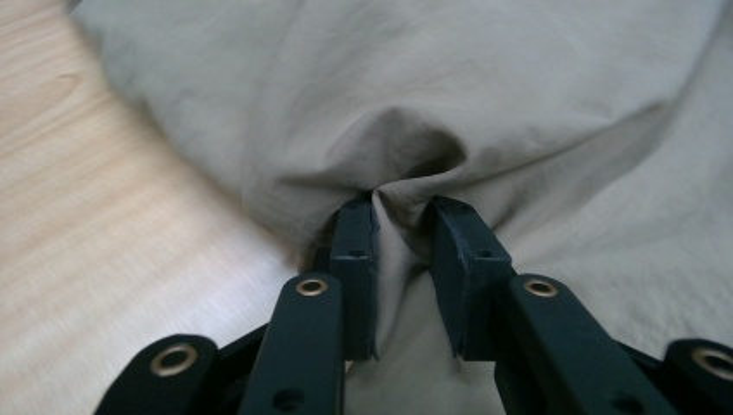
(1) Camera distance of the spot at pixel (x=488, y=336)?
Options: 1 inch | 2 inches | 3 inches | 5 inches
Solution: 3 inches
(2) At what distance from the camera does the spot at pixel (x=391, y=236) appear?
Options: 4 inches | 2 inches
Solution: 4 inches
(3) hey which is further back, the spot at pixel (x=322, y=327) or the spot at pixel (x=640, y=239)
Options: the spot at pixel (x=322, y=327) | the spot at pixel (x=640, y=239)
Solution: the spot at pixel (x=640, y=239)
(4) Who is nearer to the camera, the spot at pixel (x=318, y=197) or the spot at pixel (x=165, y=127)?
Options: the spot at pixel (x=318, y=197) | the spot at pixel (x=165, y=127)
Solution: the spot at pixel (x=318, y=197)
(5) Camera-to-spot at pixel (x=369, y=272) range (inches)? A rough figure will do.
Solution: 3 inches
